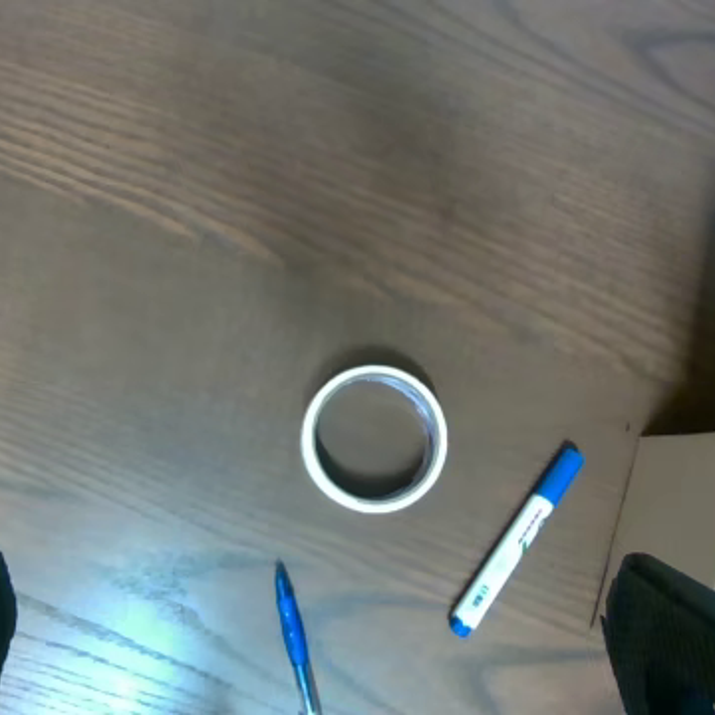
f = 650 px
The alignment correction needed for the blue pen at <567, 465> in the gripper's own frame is 0.17 meters right and 0.18 meters down.
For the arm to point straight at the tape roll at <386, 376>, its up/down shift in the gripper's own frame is 0.12 meters down.
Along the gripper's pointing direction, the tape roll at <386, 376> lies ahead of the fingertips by 0.30 meters.
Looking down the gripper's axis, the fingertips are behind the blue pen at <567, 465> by 0.28 meters.
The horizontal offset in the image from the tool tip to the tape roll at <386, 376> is 0.05 meters right.
